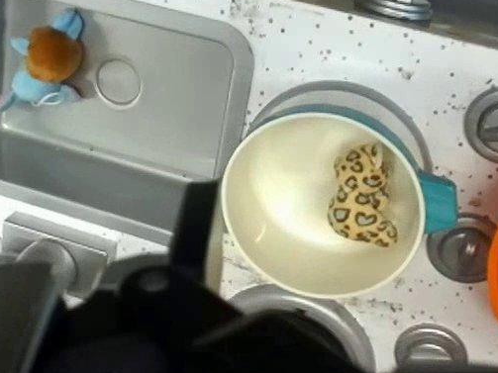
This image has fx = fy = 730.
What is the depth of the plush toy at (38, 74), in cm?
59.2
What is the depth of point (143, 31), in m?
0.571
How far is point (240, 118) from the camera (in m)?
0.510
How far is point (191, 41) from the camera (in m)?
0.565
